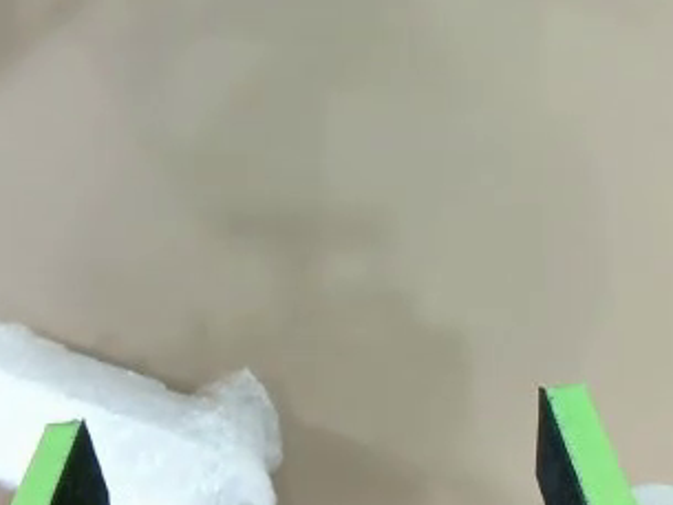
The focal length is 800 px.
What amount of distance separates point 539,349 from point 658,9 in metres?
0.198

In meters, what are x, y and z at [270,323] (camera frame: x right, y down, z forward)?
(-0.033, 0.036, 0.402)

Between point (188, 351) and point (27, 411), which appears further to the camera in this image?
point (188, 351)

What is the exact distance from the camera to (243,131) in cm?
40.9

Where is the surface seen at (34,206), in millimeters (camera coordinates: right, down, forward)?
(-162, -23, 409)

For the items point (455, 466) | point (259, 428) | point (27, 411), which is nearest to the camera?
point (27, 411)

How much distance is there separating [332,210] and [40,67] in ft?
0.591

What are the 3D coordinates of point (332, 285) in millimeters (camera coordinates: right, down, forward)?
(-2, 17, 402)

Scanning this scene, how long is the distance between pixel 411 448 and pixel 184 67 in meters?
0.230

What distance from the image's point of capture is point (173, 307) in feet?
1.324

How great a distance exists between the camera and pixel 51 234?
408 mm

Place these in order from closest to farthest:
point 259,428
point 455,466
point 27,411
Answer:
point 27,411, point 259,428, point 455,466

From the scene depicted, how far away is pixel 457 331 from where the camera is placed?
0.399 metres

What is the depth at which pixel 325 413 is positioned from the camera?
1.306 ft

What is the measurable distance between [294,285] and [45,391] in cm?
13.6

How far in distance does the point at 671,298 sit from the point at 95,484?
340mm

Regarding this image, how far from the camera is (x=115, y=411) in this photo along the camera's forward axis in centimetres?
32.4

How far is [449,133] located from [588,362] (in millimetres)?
138

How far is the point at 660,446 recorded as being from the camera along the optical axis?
39.2cm

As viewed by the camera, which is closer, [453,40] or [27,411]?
[27,411]

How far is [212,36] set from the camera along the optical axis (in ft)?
1.355

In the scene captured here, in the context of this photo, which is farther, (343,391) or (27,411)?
(343,391)

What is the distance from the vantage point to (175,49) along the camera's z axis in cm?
41.3
